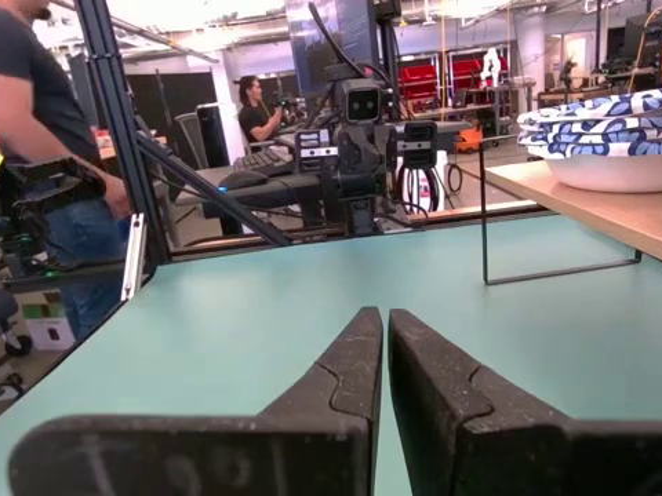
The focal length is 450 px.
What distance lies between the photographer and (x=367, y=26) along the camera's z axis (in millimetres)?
1462

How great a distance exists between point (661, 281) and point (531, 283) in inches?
6.02

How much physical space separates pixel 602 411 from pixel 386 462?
184 millimetres

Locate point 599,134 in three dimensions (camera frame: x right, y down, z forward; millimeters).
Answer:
(197, -83, 320)

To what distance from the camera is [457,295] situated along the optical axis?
570mm

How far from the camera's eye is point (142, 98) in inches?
134.65

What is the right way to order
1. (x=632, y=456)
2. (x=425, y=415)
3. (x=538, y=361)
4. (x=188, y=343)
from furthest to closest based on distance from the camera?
(x=188, y=343) > (x=538, y=361) > (x=425, y=415) > (x=632, y=456)

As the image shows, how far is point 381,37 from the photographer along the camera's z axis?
1.526 m

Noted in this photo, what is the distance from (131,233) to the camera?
75.5 cm

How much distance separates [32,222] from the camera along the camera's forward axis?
2.734 ft

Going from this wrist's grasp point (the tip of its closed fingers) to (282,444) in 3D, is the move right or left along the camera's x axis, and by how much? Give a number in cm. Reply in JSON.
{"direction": "left", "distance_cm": 1.8}

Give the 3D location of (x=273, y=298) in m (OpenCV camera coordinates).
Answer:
(-0.079, 0.070, 0.631)

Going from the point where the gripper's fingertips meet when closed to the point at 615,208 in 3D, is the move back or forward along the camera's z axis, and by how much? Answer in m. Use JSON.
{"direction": "forward", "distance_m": 0.210}

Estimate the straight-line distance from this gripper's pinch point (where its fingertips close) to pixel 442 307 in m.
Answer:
0.460

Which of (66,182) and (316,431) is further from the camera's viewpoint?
(66,182)

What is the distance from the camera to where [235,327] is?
0.565 meters

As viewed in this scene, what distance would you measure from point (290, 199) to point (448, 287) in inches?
27.53

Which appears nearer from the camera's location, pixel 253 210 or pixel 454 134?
pixel 454 134

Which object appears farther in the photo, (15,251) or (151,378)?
(15,251)

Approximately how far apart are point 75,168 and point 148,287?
371mm

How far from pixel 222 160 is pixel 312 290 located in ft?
4.384

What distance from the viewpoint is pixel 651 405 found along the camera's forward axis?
0.355 meters

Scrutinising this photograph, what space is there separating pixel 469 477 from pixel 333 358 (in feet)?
0.100

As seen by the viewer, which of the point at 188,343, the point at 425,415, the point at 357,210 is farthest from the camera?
the point at 357,210

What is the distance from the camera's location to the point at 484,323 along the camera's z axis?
50.3cm

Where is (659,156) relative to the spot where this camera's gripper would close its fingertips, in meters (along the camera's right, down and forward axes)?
(0.218, -0.084, 0.198)

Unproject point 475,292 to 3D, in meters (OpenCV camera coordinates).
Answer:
(0.187, 0.058, 0.572)
